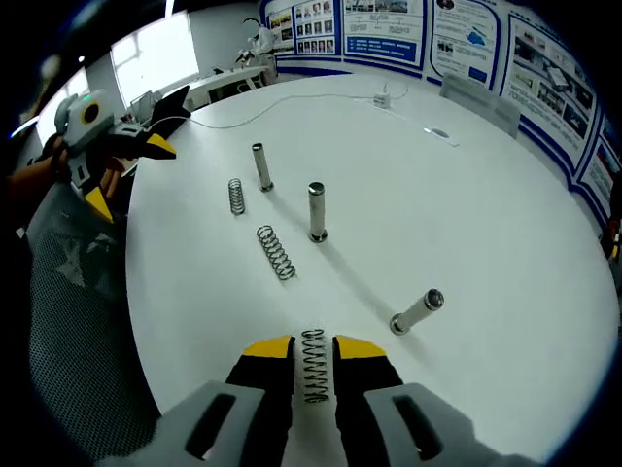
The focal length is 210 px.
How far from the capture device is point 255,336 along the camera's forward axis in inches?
5.37

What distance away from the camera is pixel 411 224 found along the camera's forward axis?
0.194 metres

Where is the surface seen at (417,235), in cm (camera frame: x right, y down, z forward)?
(10.1, -0.5, 18.5)

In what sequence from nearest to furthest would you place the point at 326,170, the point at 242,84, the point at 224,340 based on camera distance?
the point at 224,340
the point at 326,170
the point at 242,84

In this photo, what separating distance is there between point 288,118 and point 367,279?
37.0 cm

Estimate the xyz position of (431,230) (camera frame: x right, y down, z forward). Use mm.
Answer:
(122, -11, 188)

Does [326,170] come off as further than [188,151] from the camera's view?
No

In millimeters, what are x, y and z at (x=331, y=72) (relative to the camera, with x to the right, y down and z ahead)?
(254, -2523, 2306)

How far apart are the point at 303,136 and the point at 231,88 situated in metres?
2.538

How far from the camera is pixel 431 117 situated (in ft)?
1.338

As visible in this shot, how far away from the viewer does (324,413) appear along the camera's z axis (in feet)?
0.333

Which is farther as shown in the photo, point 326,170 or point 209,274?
point 326,170

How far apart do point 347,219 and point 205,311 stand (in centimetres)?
15.6

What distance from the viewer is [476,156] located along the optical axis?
0.297 metres

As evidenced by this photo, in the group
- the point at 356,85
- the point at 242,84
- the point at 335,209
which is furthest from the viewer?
the point at 242,84

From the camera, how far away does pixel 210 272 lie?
168mm

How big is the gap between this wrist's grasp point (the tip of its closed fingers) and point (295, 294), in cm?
4.1

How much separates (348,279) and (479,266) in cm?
14.3

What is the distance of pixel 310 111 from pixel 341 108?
2.99 inches

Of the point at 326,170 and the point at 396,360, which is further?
the point at 326,170

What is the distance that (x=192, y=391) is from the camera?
10.5 cm

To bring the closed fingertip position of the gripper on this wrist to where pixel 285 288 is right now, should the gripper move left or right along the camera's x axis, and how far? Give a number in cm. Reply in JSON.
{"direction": "left", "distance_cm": 2.8}

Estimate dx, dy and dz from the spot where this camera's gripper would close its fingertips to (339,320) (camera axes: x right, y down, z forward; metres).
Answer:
(0.014, -0.003, 0.017)

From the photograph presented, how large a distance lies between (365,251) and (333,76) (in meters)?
0.967

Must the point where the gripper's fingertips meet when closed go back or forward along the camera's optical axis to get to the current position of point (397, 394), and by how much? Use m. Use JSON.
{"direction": "back", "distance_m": 0.075}

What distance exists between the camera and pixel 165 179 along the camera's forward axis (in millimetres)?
272

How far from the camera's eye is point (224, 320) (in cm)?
14.3
